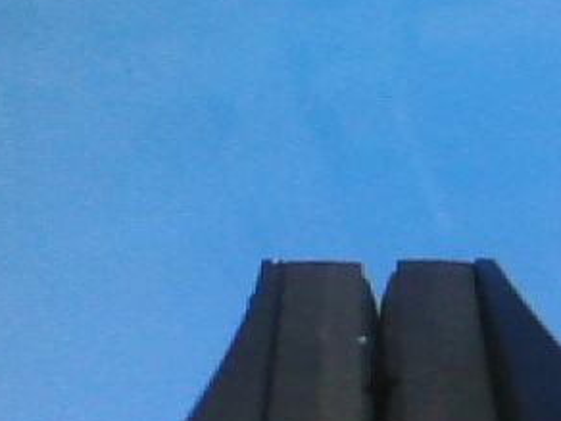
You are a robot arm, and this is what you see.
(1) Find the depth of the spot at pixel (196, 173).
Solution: 0.411 meters
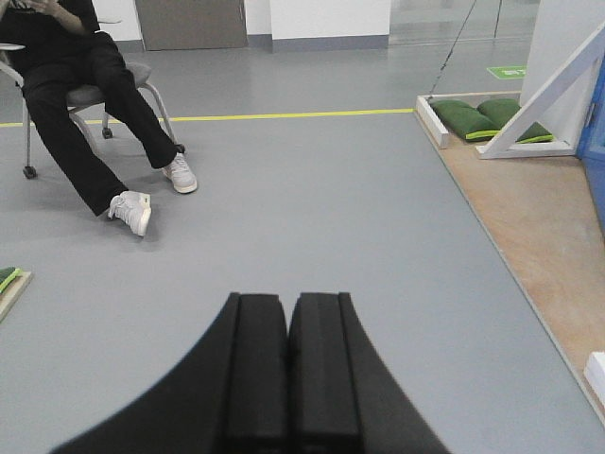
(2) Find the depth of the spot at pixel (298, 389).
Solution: 0.097 meters
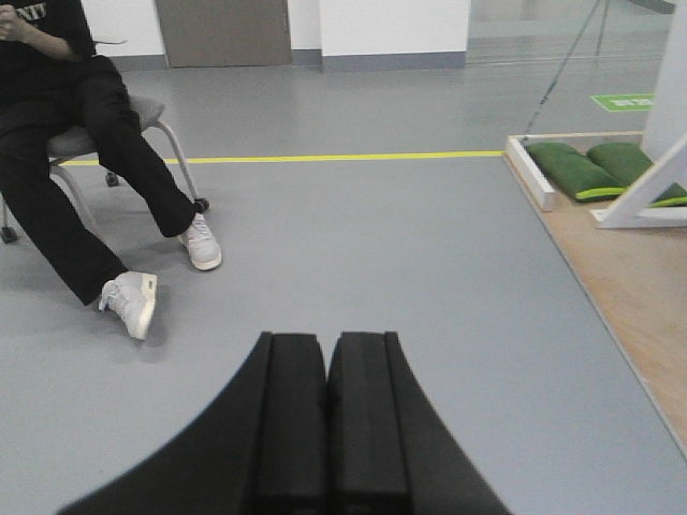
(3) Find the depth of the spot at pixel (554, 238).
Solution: 1.748 meters
